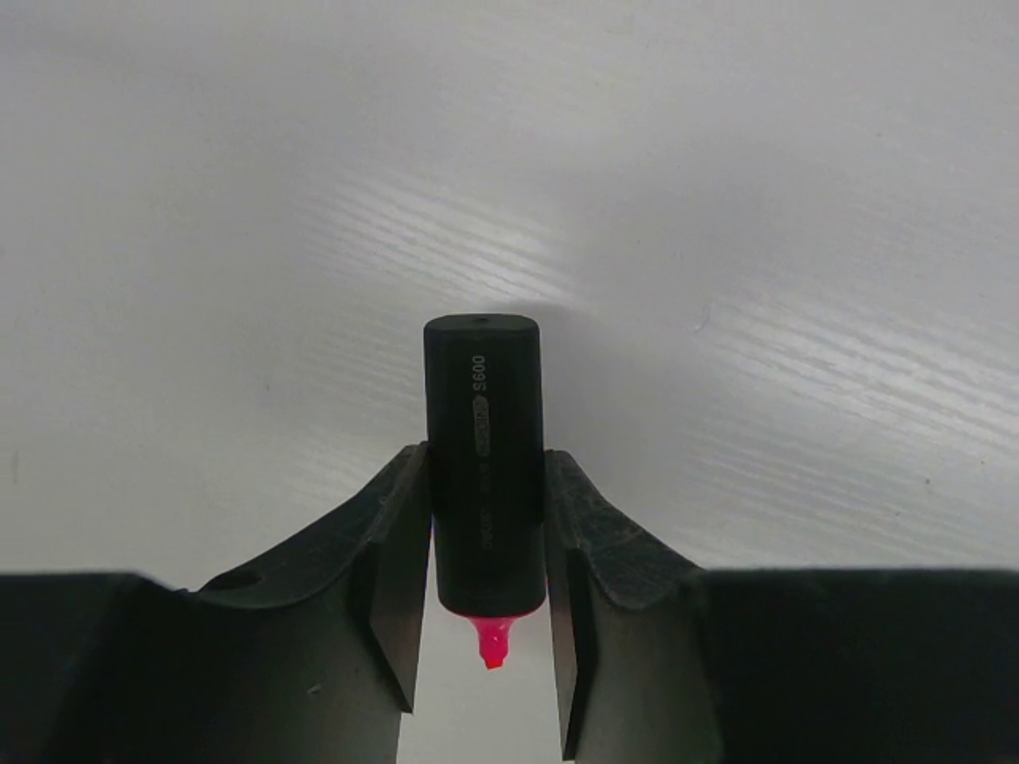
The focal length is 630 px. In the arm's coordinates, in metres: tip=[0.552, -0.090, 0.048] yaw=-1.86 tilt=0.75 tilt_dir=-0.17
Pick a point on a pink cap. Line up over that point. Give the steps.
Pink cap: at (494, 629)
Where the gripper would land: (489, 458)
Offset right in the picture ~ 0.002 m
Offset up in the picture ~ -0.041 m
Picture right, in the arm's axes = (cos(yaw), sin(yaw)) = (cos(-1.86), sin(-1.86)) = (-0.285, -0.958)
Picture up, in the arm's axes = (-sin(yaw), cos(yaw)) = (0.958, -0.285)
Move = offset right * picture right + offset up * picture up = 0.002 * (-0.285, -0.958) + (-0.041) * (0.958, -0.285) = (-0.040, 0.010) m
New position = tip + move = (0.552, -0.090) + (-0.040, 0.010) = (0.512, -0.080) m
Distance to move = sqrt((-0.040)**2 + 0.010**2) = 0.041 m
Lined up to begin with (within 0.02 m)? 0.041 >= 0.02, so no
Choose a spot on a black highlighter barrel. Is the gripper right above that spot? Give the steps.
Black highlighter barrel: at (483, 358)
Where the gripper would land: (489, 458)
Offset right in the picture ~ 0.002 m
Offset up in the picture ~ 0.026 m
Picture right, in the arm's axes = (cos(yaw), sin(yaw)) = (cos(-1.86), sin(-1.86)) = (-0.285, -0.958)
Picture up, in the arm's axes = (-sin(yaw), cos(yaw)) = (0.958, -0.285)
Move = offset right * picture right + offset up * picture up = 0.002 * (-0.285, -0.958) + 0.026 * (0.958, -0.285) = (0.024, -0.009) m
New position = tip + move = (0.552, -0.090) + (0.024, -0.009) = (0.576, -0.099) m
Distance to move = sqrt(0.024**2 + (-0.009)**2) = 0.026 m
Lined up (within 0.02 m)? 0.026 >= 0.02, so no
